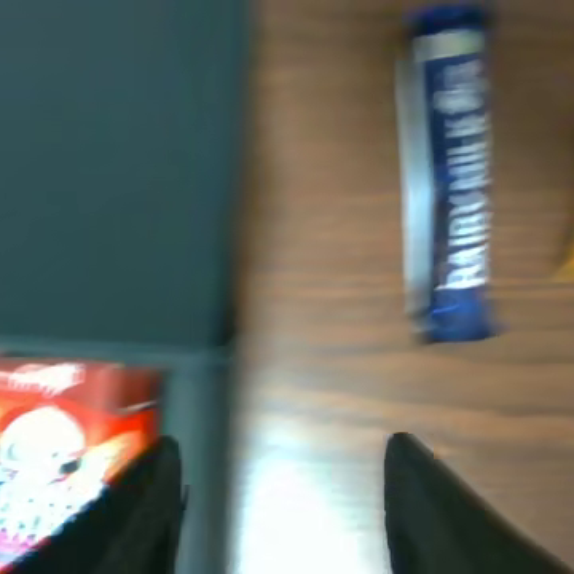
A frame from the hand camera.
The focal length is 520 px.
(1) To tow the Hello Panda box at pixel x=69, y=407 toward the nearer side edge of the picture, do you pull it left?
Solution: yes
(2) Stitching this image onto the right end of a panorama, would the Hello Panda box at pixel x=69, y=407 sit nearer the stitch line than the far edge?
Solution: yes
